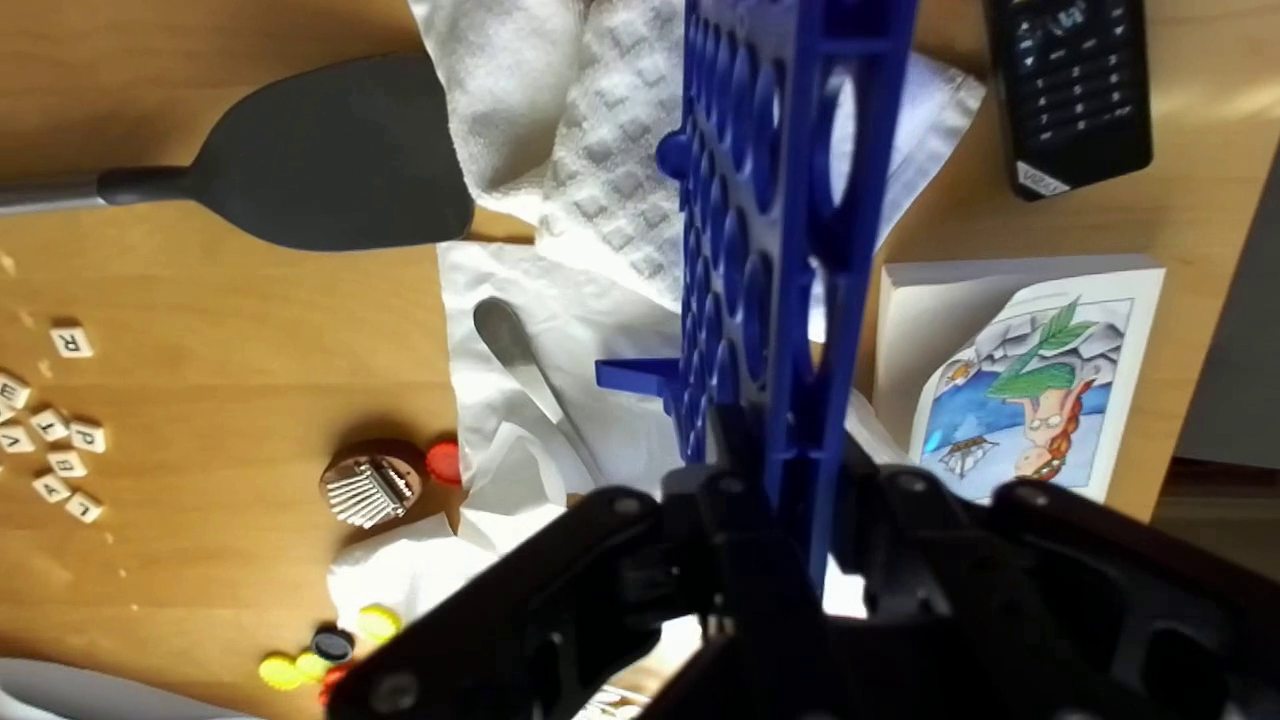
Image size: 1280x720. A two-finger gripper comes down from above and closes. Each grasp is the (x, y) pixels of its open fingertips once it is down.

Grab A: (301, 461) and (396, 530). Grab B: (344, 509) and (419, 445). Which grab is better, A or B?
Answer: B

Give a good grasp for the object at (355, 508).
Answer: [[321, 442], [430, 506]]

